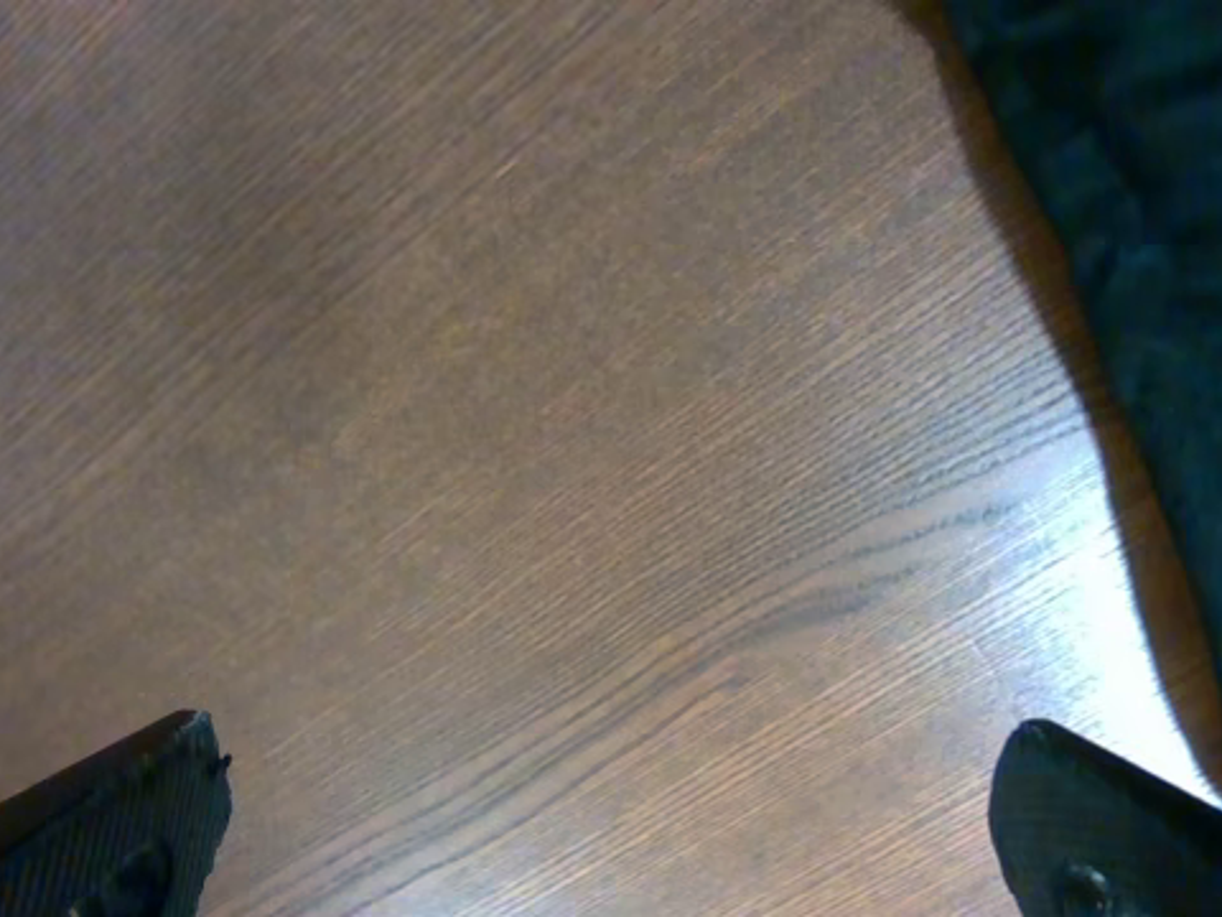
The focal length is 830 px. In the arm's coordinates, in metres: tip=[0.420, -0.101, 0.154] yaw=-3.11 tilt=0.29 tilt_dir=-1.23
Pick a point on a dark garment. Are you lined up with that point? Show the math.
Dark garment: at (1218, 118)
Spot straight below the gripper: (658, 486)
Gap right in the picture ≈ 0.136 m
Gap up in the picture ≈ 0.101 m
Picture right, in the arm's axes = (cos(yaw), sin(yaw)) = (cos(-3.11), sin(-3.11)) = (-1.000, -0.032)
Picture up, in the arm's axes = (-sin(yaw), cos(yaw)) = (0.032, -1.000)
Move = gap right × picture right + gap up × picture up = 0.136 × (-1.000, -0.032) + 0.101 × (0.032, -1.000) = (-0.133, -0.105) m
Target = tip + move = (0.420, -0.101) + (-0.133, -0.105) = (0.287, -0.206) m
Distance to move = √((-0.133)² + (-0.105)²) = 0.169 m
Lined up (within 0.02 m)? 0.169 ≥ 0.02, so no
